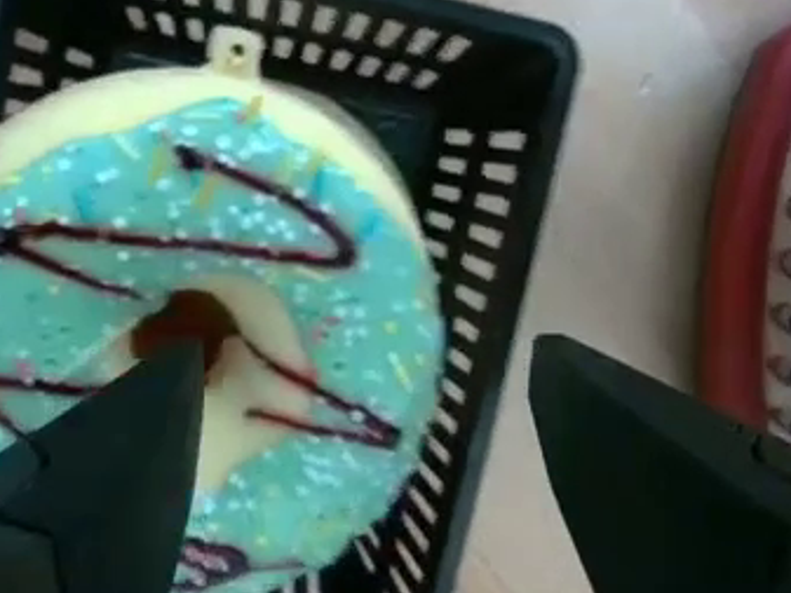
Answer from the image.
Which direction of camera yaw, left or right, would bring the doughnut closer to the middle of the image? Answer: left
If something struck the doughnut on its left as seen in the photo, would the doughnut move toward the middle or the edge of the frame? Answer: the middle
